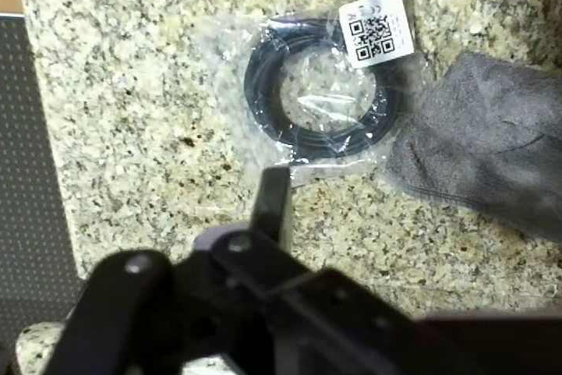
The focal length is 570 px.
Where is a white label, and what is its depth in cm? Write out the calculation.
Position in the image: (372, 15)
Edges: (345, 38), (407, 21)
Apparent size = √((407 - 345)² + (38 - 21)²) = 64 px
Actual size ≈ 4.9 cm
Depth = focal length · actual size / apparent size = 570 · 4.9 / 64 = 43.6 cm
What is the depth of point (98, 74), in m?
0.497
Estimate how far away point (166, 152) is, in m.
0.531
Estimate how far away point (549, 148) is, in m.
0.497
